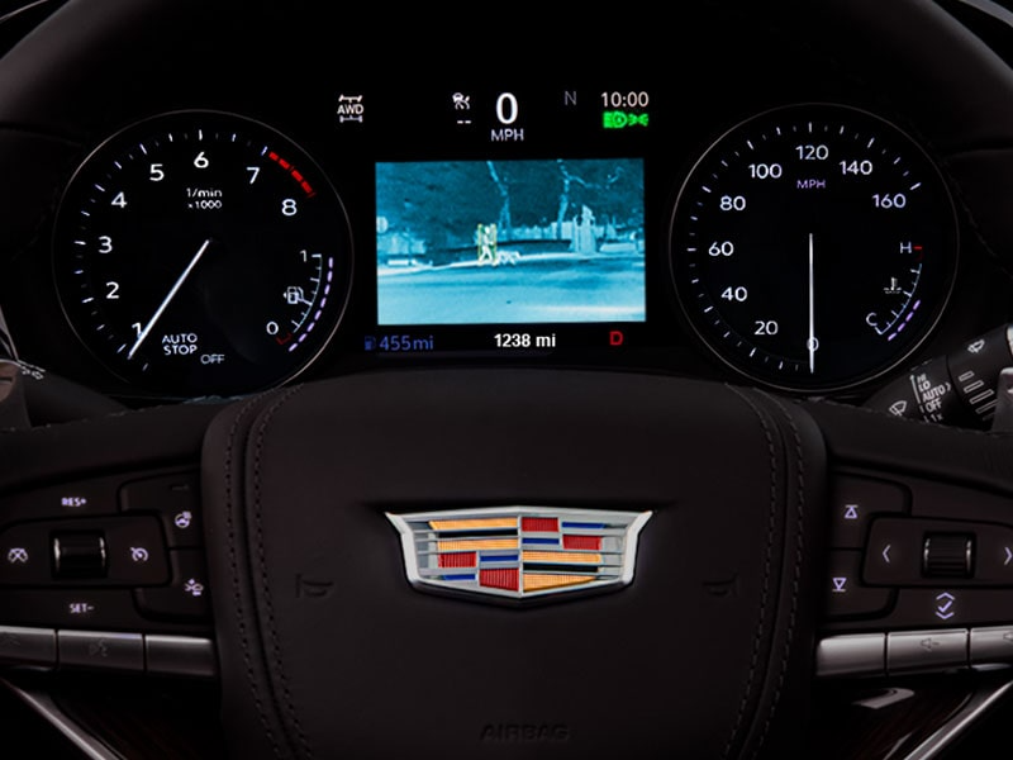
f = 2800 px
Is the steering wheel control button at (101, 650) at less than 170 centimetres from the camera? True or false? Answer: True
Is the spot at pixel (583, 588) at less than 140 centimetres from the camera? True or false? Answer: True
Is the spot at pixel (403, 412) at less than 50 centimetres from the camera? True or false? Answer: False
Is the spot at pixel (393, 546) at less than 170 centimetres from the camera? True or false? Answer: True
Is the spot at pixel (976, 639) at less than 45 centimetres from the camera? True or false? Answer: False
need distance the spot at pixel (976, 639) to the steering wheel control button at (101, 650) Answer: 25.4 centimetres
